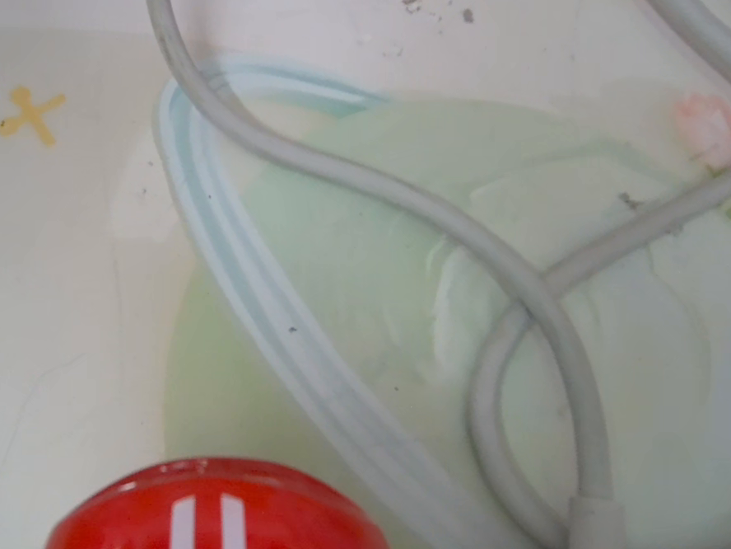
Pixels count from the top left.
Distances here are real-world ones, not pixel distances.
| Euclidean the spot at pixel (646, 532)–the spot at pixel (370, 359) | 8.2 cm. |
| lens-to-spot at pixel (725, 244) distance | 20.9 cm. |
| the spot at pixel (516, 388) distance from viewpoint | 17.2 cm. |
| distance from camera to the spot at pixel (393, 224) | 18.1 cm. |
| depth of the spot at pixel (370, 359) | 16.3 cm. |
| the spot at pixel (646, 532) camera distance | 16.8 cm. |
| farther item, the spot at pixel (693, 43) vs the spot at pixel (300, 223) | The spot at pixel (693, 43). |
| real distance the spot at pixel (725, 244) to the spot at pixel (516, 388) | 8.5 cm. |
